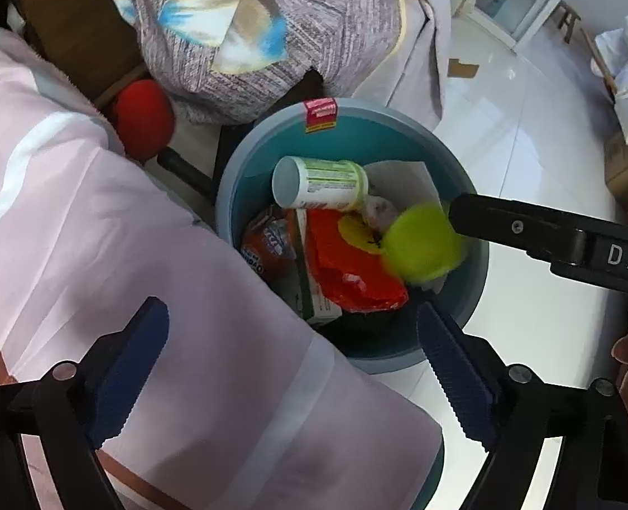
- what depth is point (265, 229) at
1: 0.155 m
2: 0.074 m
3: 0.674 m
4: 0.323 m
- 4
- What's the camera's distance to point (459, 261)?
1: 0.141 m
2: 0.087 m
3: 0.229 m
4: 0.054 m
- 3
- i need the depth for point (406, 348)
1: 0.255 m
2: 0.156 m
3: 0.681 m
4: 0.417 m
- 1
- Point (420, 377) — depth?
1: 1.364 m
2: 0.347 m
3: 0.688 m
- 3
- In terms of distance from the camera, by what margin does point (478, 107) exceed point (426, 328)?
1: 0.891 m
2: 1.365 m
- 1
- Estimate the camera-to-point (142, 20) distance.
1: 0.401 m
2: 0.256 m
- 2
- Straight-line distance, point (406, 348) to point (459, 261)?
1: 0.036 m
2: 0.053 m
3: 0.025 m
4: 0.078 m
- 4
